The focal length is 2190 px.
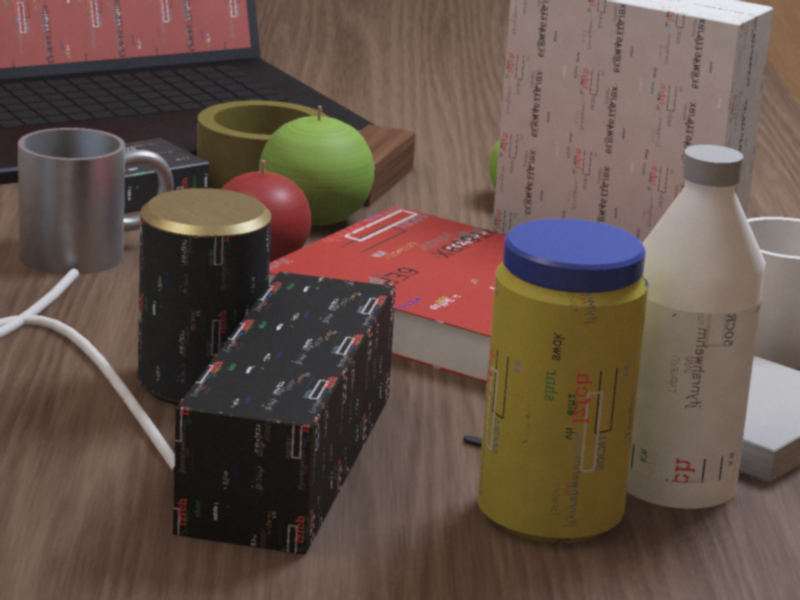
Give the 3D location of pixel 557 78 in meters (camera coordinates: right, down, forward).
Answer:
(0.104, -0.146, 1.447)

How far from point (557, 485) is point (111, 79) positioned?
2.743 feet

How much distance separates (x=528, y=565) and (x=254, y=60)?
903 mm

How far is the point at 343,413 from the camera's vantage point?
44.99 inches

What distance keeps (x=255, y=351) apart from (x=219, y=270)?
85 mm

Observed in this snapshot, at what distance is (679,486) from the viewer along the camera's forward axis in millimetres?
1163

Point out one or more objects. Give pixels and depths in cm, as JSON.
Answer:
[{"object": "bottle", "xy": [697, 339], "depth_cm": 113.2}, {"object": "jar", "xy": [562, 379], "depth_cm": 108.2}]

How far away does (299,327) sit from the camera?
1.18 metres

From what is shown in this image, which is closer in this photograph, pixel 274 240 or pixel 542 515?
pixel 542 515

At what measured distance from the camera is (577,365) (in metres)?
1.08

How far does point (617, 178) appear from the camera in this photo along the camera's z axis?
4.743 feet

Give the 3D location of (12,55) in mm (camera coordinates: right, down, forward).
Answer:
(-321, -202, 1812)

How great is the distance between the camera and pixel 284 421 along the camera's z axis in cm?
106.9

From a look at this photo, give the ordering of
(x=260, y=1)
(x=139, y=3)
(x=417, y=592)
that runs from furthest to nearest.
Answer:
(x=260, y=1)
(x=139, y=3)
(x=417, y=592)

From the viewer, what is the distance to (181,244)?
1.21m

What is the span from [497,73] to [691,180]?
852 mm

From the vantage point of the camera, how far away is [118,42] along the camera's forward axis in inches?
73.10

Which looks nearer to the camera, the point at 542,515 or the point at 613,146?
the point at 542,515
